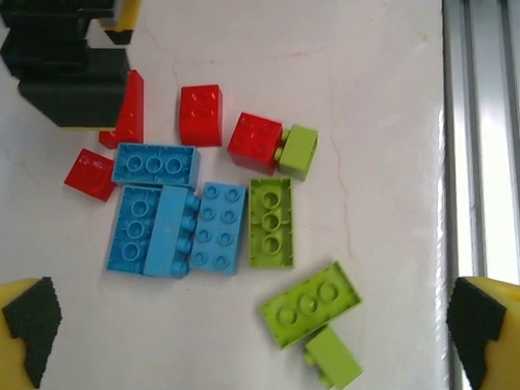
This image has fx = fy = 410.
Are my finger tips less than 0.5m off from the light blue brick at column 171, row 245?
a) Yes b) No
a)
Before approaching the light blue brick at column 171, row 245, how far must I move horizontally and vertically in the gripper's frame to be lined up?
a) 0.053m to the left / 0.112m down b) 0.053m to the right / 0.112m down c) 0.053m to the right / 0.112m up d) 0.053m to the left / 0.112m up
a)
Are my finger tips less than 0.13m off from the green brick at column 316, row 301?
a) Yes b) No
b)
